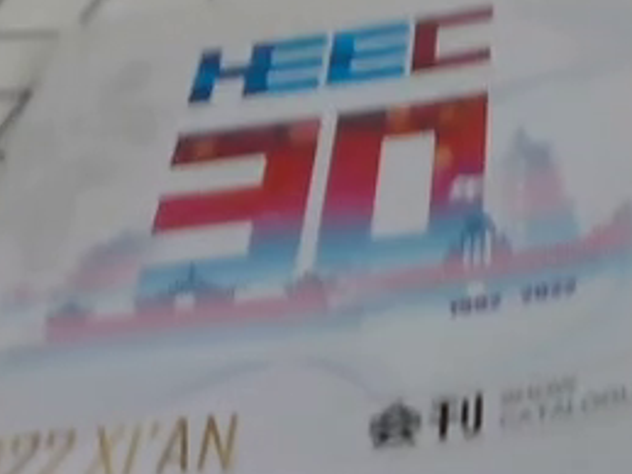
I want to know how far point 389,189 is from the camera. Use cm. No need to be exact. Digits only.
44
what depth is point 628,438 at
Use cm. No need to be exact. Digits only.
33
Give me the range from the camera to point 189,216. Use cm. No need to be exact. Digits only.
45
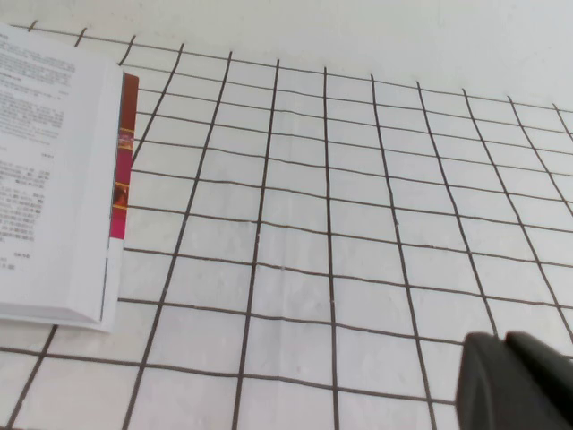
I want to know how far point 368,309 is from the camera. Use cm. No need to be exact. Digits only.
33
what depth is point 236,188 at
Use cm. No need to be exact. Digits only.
40
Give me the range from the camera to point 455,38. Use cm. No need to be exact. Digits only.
56
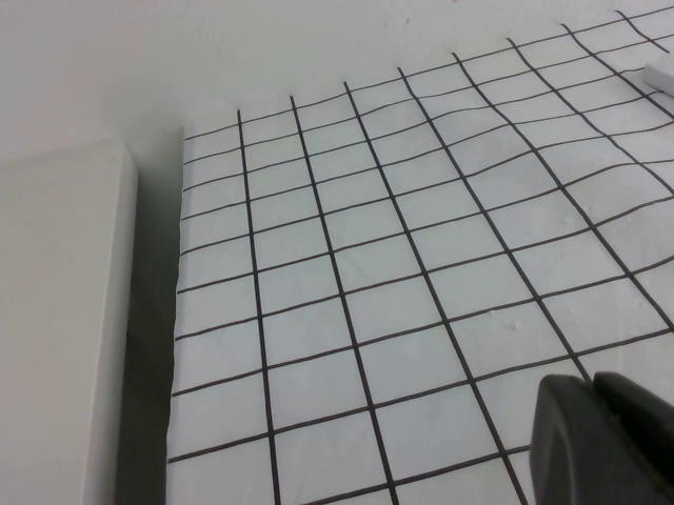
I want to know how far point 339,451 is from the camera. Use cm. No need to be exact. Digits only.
29
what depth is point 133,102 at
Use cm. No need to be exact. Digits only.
58
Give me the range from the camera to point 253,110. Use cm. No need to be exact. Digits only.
58
